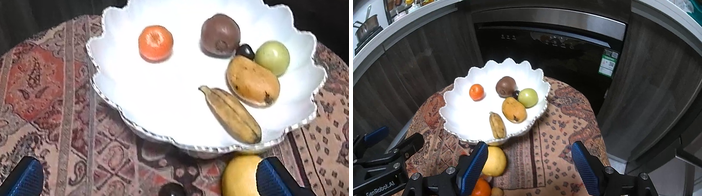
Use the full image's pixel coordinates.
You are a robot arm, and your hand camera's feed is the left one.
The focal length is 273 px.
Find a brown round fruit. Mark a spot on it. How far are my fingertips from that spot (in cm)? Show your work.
Where the fingertips would meet: pixel (148, 153), depth ≈ 13.1 cm
Brown round fruit: pixel (220, 35), depth ≈ 34.3 cm
Forward = object depth - fingertip depth = 34.3 - 13.1 = 21.2 cm
Right of the fingertips ≈ 9.4 cm
Down from the fingertips ≈ -9.6 cm
Total distance = √(forward² + right² + down²) = √(21.2² + 9.4² + (-9.6)²) = 25.1 cm
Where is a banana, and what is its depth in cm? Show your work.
Location: (233, 110)
Edges: (219, 122), (242, 104)
Apparent span = √((242 - 219)² + (122 - 104)²) = 29 px
Actual span ≈ 3.1 cm
Depth = focal length × actual span / apparent span = 273 × 3.1 / 29 = 29.2 cm
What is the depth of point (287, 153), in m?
0.283
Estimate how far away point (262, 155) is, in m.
0.285
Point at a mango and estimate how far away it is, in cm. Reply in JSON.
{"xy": [253, 81], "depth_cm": 30.3}
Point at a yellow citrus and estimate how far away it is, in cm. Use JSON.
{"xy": [240, 185], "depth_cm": 22.2}
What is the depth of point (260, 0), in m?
0.372
